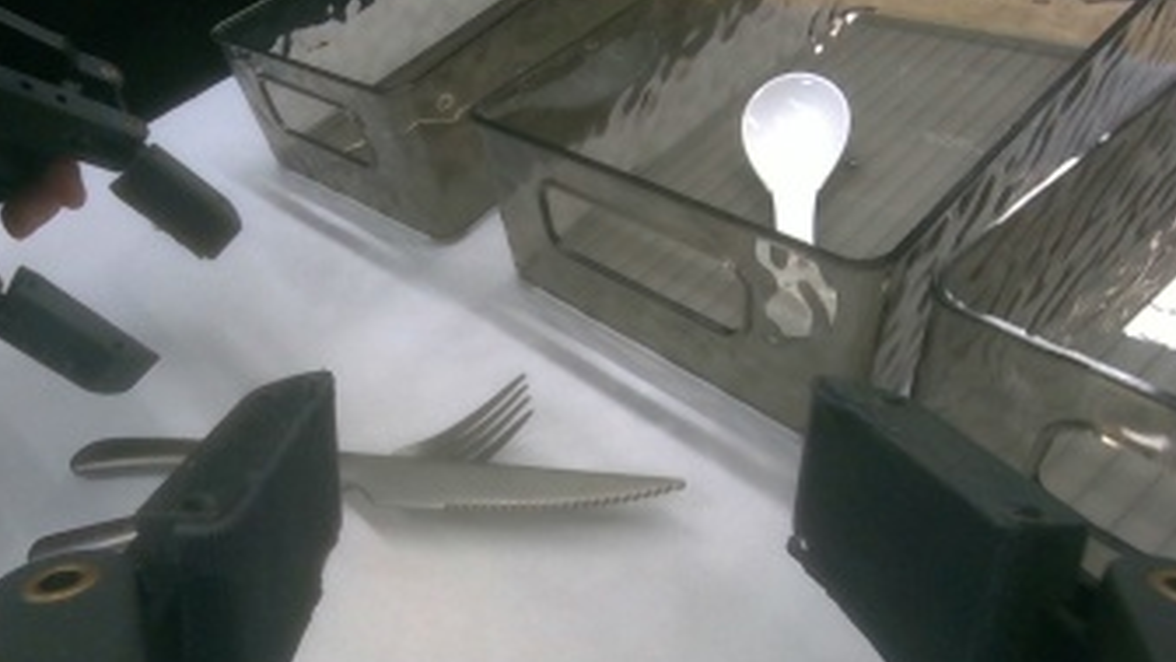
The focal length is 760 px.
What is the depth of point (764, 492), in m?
0.229
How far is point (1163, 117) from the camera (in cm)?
20.2
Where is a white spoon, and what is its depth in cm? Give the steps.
Location: (796, 117)
Edges: (743, 135), (833, 165)
Span in pixels = √((833 - 743)² + (165 - 135)²) = 95 px
Actual span ≈ 3.9 cm
Distance = focal length × actual span / span in pixels = 760 × 3.9 / 95 = 31.2 cm
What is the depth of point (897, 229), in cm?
28.7
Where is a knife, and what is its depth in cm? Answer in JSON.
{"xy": [400, 481], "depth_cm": 24.6}
